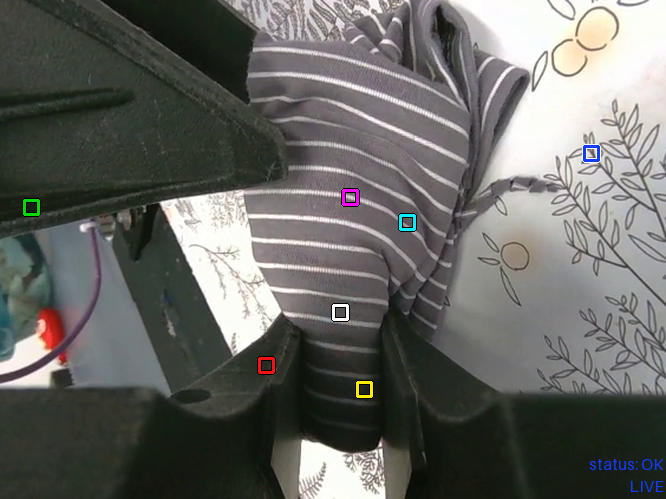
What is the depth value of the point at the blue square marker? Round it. 11 centimeters
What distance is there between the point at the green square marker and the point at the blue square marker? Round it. 13 centimeters
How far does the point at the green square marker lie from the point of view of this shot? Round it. 10 centimeters
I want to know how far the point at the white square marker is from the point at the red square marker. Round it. 3 centimeters
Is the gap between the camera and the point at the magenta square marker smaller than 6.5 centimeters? no
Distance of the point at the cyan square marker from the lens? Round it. 12 centimeters
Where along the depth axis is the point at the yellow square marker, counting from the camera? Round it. 12 centimeters
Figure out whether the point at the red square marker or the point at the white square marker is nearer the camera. the point at the red square marker
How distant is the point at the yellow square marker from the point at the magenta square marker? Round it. 5 centimeters
